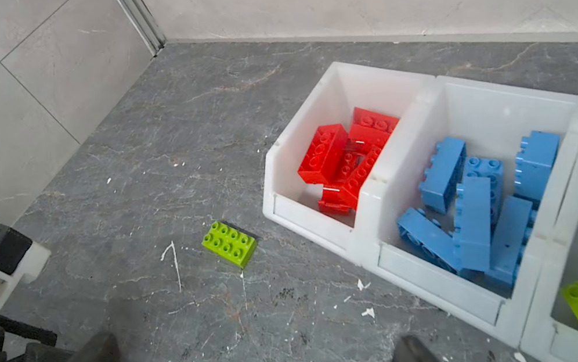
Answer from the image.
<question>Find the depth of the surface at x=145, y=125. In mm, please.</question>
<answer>about 670 mm</answer>
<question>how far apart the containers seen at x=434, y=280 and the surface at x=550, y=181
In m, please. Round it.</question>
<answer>about 0.11 m</answer>
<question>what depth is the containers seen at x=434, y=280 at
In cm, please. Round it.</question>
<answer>about 32 cm</answer>
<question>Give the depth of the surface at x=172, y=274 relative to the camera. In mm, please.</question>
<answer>about 466 mm</answer>
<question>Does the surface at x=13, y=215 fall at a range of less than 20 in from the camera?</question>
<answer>no</answer>
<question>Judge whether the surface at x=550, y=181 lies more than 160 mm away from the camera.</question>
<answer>yes</answer>
